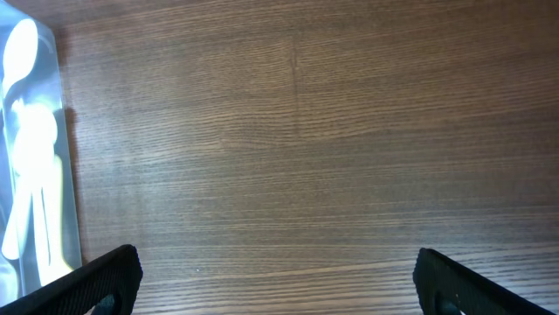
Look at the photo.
(1) Sideways, where's the white spoon at column 22, row 44 compared to the fingertips?
a: right by 9.8 inches
b: left by 9.8 inches
Solution: b
(2) Is the white spoon at column 22, row 44 beyond where the jaws end up after a 10 inches advance along their pointing direction?
a: Yes
b: No
Solution: b
(3) What up/down adjustment of the end effector, in its own frame, centers it on the white spoon at column 22, row 44?
a: down by 2.2 inches
b: up by 2.2 inches
Solution: b
